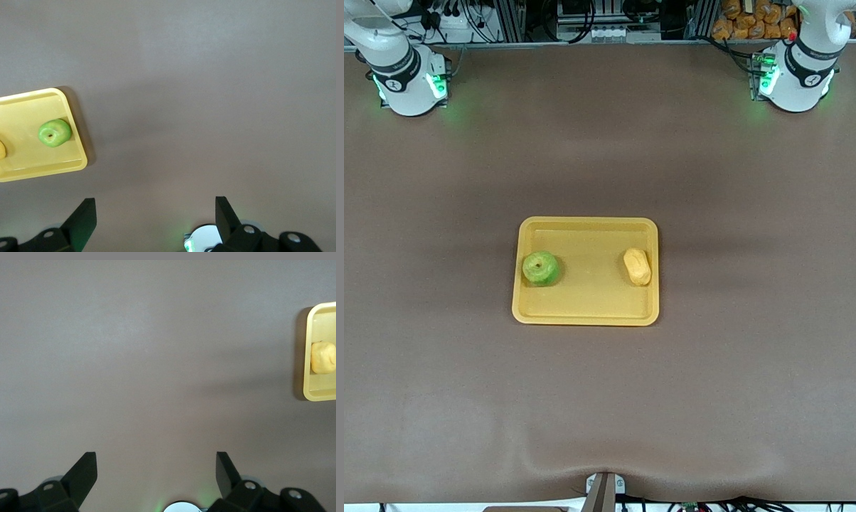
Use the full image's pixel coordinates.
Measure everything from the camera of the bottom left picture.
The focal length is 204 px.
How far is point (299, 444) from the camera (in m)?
0.610
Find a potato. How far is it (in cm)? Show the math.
Pixel: (323, 357)
Opposite edges: (323, 341), (323, 374)
Apparent span = 374 - 341 = 33 px
Actual span ~ 8.6 cm
Distance = focal length * actual span / apparent span = 204 * 8.6 / 33 = 53.2 cm
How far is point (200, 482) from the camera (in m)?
0.653
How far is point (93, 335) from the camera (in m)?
0.579
